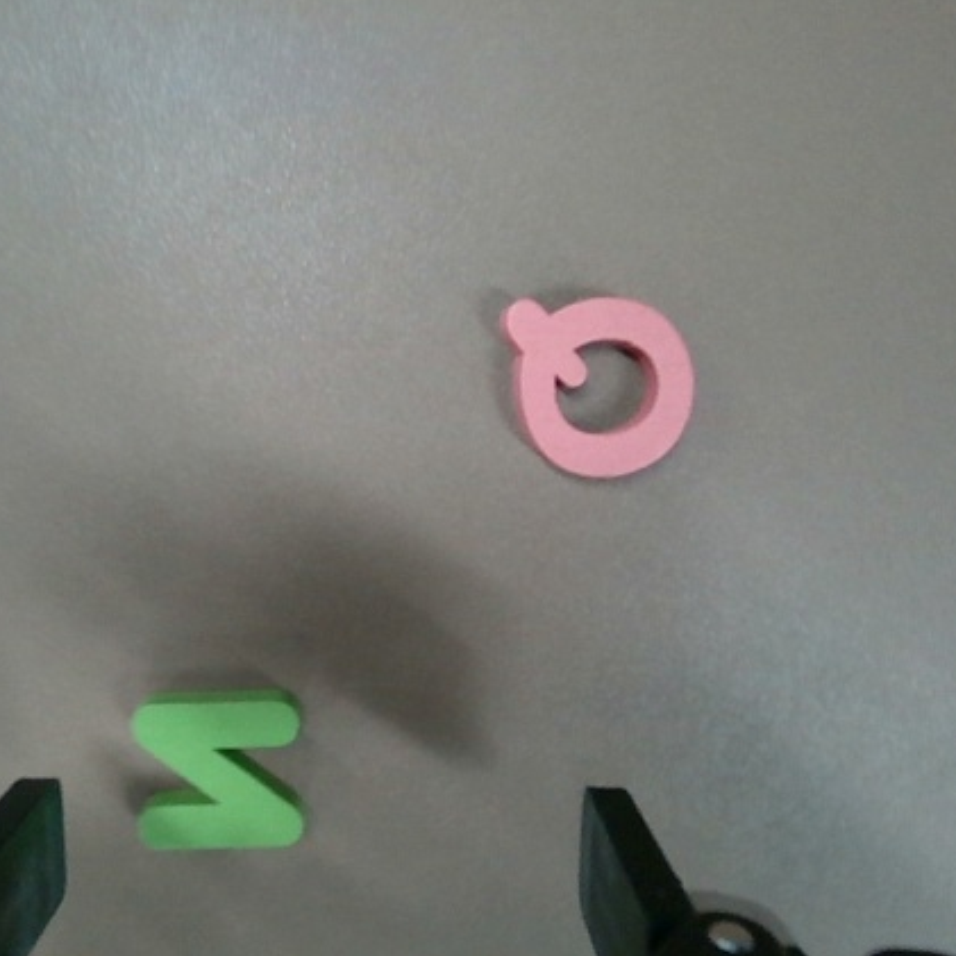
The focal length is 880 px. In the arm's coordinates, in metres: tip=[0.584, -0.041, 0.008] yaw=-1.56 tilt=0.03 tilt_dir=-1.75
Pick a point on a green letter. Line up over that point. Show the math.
Green letter: pixel (221, 768)
Where the gripper would land: (326, 797)
Gap right in the image ≈ -0.020 m
Gap up in the image ≈ 0.009 m
Image right, in the arm's axes = (cos(yaw), sin(yaw)) = (cos(-1.56), sin(-1.56)) = (0.011, -1.000)
Image up, in the arm's axes = (-sin(yaw), cos(yaw)) = (1.000, 0.011)
Move = gap right * image right + gap up * image up = -0.020 * (0.011, -1.000) + 0.009 * (1.000, 0.011) = (0.009, 0.020) m
Goal = tip + move = (0.584, -0.041) + (0.009, 0.020) = (0.593, -0.021) m
Length of the move = sqrt(0.009^2 + 0.020^2) = 0.022 m
Already lined up (within 0.02 m)? 0.022 >= 0.02, so no
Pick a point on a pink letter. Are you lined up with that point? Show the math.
Pink letter: pixel (598, 384)
Where the gripper would land: (326, 797)
Gap right in the image ≈ 0.054 m
Gap up in the image ≈ 0.081 m
Image right, in the arm's axes = (cos(yaw), sin(yaw)) = (cos(-1.56), sin(-1.56)) = (0.011, -1.000)
Image up, in the arm's axes = (-sin(yaw), cos(yaw)) = (1.000, 0.011)
Move = gap right * image right + gap up * image up = 0.054 * (0.011, -1.000) + 0.081 * (1.000, 0.011) = (0.082, -0.053) m
Goal = tip + move = (0.584, -0.041) + (0.082, -0.053) = (0.666, -0.094) m
Length of the move = sqrt(0.082^2 + (-0.053)^2) = 0.098 m
Lined up (within 0.02 m)? 0.098 >= 0.02, so no
